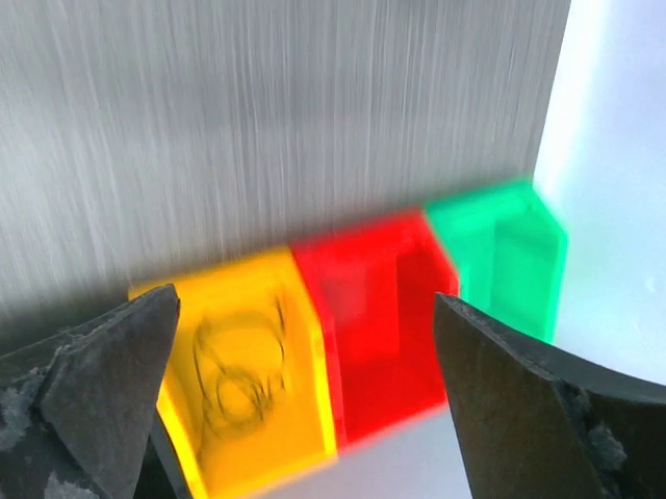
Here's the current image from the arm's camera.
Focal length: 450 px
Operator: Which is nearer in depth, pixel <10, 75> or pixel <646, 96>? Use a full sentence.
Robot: In this photo, of pixel <10, 75> and pixel <646, 96>, the one closer to the camera is pixel <10, 75>.
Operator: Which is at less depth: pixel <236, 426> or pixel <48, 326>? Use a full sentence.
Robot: Measured from the camera, the closer of pixel <236, 426> and pixel <48, 326> is pixel <48, 326>.
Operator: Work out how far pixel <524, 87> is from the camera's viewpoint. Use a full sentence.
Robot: In this image, the depth of pixel <524, 87> is roughly 424 mm.
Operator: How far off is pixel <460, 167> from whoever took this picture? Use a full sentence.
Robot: The range from the camera to pixel <460, 167> is 426 mm.
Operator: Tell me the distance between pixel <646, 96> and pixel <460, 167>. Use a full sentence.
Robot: The 3D distance between pixel <646, 96> and pixel <460, 167> comes to 167 mm.
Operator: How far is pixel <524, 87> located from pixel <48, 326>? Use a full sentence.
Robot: A straight line from pixel <524, 87> to pixel <48, 326> would be 451 mm long.
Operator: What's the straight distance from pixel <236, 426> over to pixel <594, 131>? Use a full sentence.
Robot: The segment joining pixel <236, 426> and pixel <594, 131> has a length of 443 mm.
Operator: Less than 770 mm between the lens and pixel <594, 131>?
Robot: yep
